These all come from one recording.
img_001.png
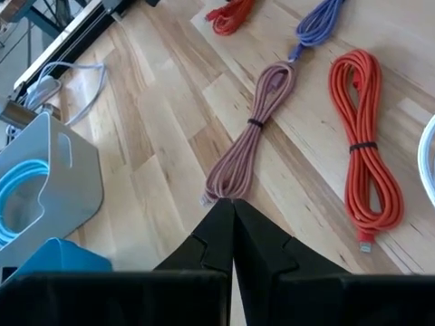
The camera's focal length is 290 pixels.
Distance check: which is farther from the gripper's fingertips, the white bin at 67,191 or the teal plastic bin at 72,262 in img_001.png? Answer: white bin
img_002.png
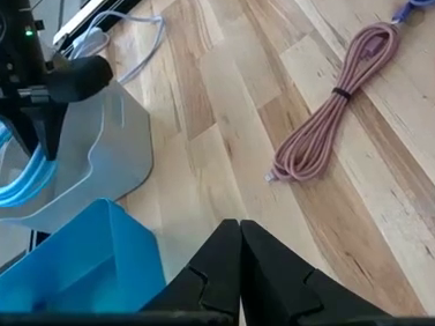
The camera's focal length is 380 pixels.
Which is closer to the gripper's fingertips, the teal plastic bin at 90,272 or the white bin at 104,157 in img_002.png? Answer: white bin
